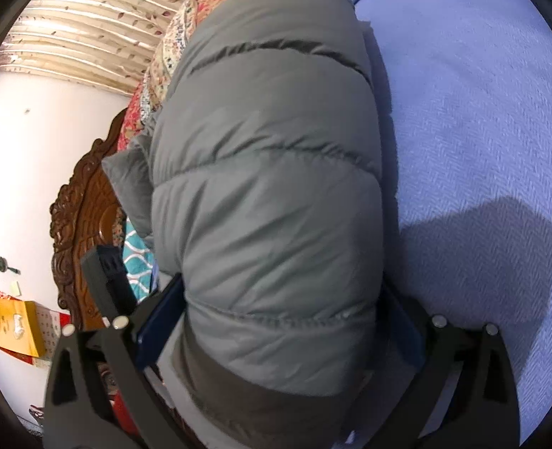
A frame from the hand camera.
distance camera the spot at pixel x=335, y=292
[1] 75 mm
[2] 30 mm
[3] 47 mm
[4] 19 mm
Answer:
1
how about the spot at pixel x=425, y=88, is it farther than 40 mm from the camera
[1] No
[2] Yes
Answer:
2
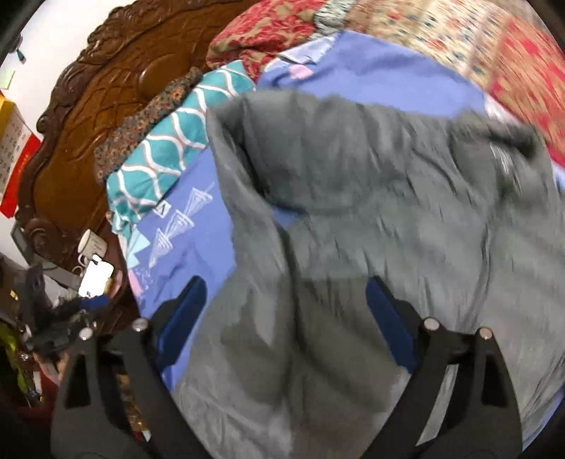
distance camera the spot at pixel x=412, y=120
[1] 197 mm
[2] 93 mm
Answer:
1
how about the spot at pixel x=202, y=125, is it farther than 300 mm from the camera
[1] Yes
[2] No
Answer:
1
